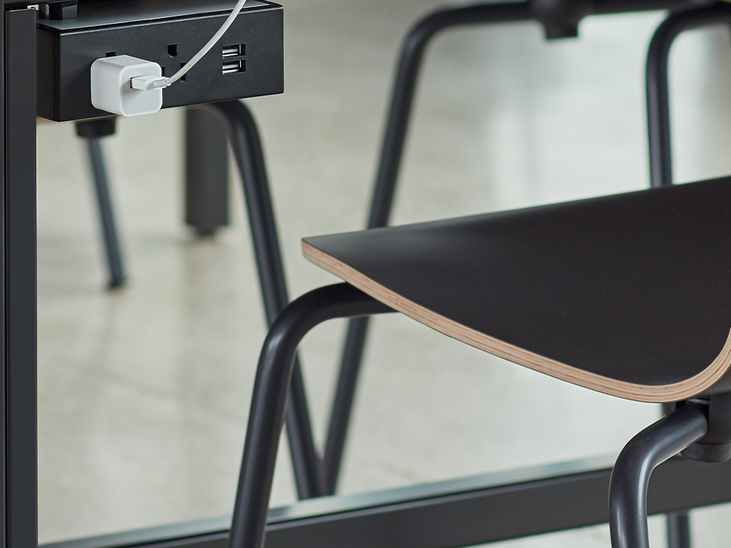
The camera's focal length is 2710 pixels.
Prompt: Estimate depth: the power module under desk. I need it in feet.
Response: 4 ft.

